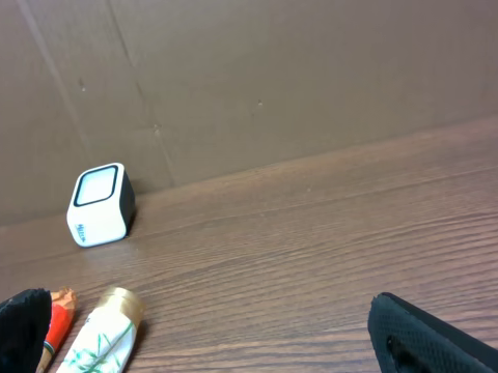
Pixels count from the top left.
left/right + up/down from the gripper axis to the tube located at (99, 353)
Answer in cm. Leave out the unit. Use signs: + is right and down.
(-9.4, 17.6)
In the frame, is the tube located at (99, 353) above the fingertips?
no
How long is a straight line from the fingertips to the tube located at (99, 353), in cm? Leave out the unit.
23.6
